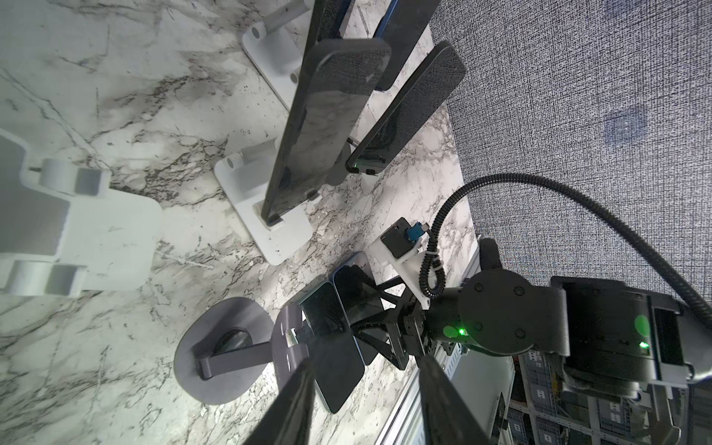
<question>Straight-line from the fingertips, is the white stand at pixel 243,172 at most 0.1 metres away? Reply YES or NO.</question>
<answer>NO</answer>
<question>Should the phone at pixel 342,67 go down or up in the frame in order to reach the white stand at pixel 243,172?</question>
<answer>down</answer>
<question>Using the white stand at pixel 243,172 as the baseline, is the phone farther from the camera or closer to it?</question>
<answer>closer</answer>
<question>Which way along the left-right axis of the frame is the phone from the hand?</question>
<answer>left</answer>
